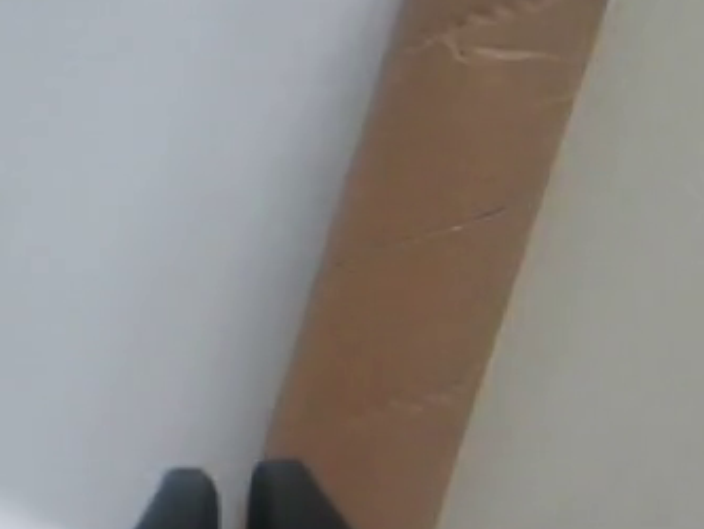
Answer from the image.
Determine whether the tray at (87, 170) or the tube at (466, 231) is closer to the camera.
tube
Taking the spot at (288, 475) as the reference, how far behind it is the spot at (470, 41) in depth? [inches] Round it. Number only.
5
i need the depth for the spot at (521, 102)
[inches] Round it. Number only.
9
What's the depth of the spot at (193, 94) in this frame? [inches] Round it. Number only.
12
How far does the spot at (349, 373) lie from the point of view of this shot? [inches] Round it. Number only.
10
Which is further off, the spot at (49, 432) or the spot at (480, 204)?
spot at (49, 432)
